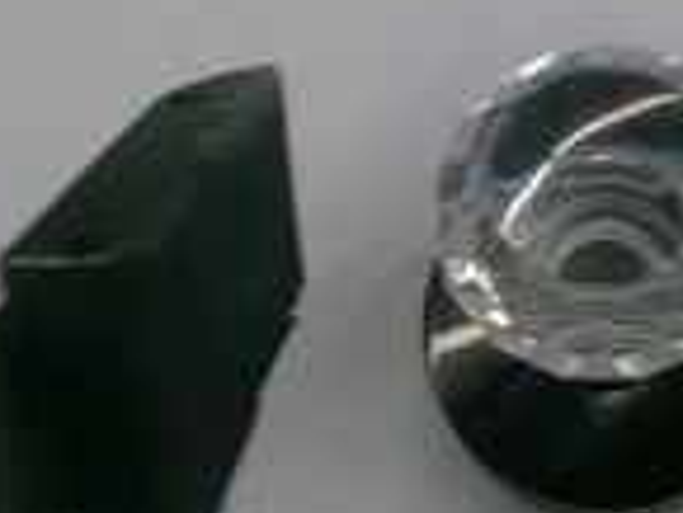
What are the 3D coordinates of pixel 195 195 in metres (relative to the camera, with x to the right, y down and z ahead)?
(-0.011, -0.005, 0.085)

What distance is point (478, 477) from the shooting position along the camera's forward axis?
0.528 feet

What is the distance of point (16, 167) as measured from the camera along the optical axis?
0.20 m

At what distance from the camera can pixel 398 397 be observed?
169 millimetres

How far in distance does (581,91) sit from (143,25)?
12.5cm

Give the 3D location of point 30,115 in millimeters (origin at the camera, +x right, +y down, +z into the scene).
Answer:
(-56, -27, 205)

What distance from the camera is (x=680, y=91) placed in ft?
0.32

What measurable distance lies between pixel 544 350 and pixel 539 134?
0.86 inches

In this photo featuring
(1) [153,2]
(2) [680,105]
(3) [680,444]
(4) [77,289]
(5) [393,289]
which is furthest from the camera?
(1) [153,2]

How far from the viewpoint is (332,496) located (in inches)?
6.53

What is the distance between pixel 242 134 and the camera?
0.10m

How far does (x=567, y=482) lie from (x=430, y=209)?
59 millimetres

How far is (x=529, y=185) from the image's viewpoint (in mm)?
102

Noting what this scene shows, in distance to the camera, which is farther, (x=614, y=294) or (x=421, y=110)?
(x=421, y=110)

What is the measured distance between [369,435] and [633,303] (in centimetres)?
7.8

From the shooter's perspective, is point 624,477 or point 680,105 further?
point 624,477

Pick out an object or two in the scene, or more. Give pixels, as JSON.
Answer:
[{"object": "small stamp", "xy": [609, 261]}]

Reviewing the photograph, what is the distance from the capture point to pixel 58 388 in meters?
0.08
